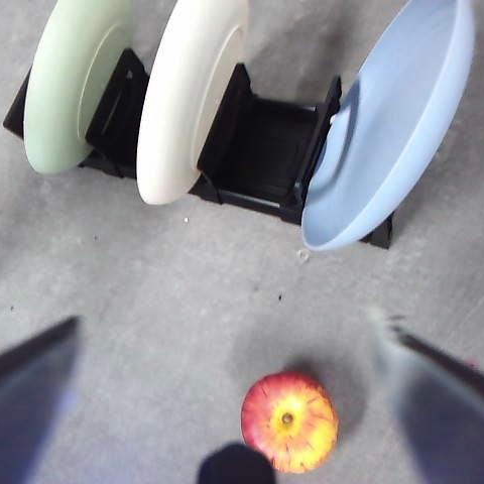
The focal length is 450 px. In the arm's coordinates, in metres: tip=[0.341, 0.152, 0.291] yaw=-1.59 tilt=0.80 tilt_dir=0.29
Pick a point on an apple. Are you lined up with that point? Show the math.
Apple: at (289, 420)
Where the gripper would land if lowered straight down: (317, 386)
Gap right in the picture ~ -0.020 m
Gap up in the picture ~ -0.023 m
Picture right, in the arm's axes = (cos(yaw), sin(yaw)) = (cos(-1.59), sin(-1.59)) = (-0.019, -1.000)
Picture up, in the arm's axes = (-sin(yaw), cos(yaw)) = (1.000, -0.019)
Move = gap right * picture right + gap up * picture up = -0.020 * (-0.019, -1.000) + (-0.023) * (1.000, -0.019) = (-0.023, 0.020) m
Goal = tip + move = (0.341, 0.152) + (-0.023, 0.020) = (0.318, 0.172) m
Distance to move = sqrt((-0.023)**2 + 0.020**2) = 0.030 m
Lined up (within 0.02 m)? 0.030 >= 0.02, so no
